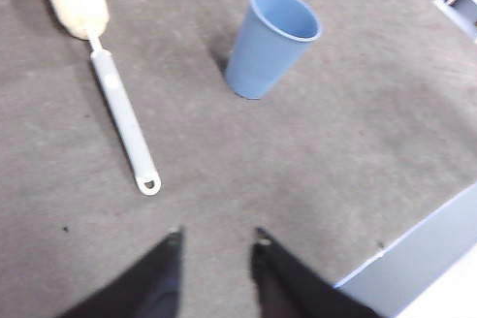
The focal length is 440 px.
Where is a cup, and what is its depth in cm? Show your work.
Pixel: (272, 51)
Opposite edges: (243, 22), (290, 66)
Size in pixels = √((290 - 243)² + (66 - 22)²) = 64 px
Physical size ≈ 6.9 cm
Depth = focal length × physical size / size in pixels = 440 × 6.9 / 64 = 47.4 cm
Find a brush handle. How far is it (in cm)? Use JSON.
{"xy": [145, 173], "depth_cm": 39.7}
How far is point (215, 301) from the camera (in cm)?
36.1
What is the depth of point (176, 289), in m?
0.120
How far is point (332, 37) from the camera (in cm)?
70.0
